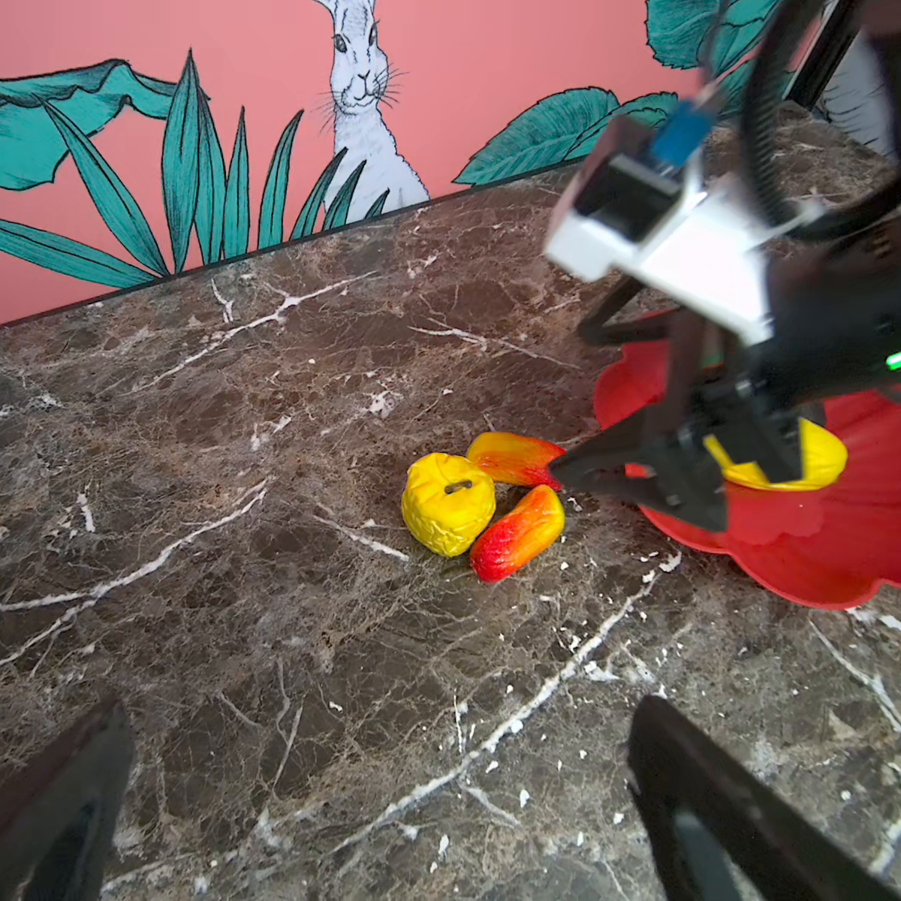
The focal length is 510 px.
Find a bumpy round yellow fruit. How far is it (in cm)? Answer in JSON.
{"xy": [449, 498], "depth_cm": 34.8}
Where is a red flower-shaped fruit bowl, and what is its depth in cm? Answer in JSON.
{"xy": [854, 536], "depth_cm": 35.7}
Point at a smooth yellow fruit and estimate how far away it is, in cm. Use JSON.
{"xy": [824, 455], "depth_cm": 35.1}
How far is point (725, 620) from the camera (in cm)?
35.3
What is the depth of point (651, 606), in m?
0.360
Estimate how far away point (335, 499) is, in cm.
41.7
